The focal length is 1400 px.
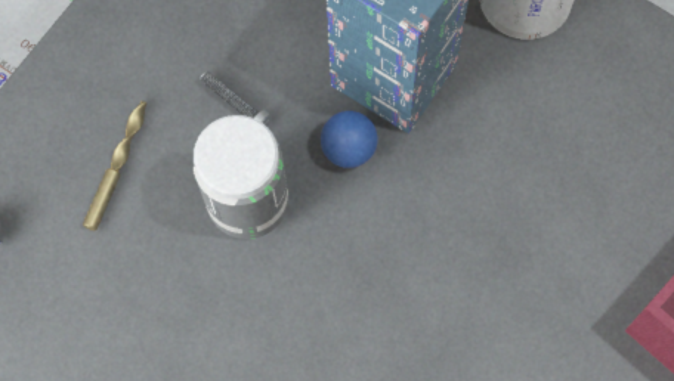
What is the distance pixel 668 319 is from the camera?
94.9 centimetres

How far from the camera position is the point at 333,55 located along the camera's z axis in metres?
1.02

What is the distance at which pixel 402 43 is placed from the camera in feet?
3.02

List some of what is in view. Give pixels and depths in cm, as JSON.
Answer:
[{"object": "box", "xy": [396, 15], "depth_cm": 89.8}, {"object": "ball", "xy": [349, 139], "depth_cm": 103.0}, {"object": "bolt", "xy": [234, 99], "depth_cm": 107.1}]

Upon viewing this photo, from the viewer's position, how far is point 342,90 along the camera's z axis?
108.1cm

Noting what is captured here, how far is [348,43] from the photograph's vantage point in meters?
0.98

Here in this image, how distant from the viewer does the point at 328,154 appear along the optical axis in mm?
1042

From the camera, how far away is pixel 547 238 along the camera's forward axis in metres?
1.05
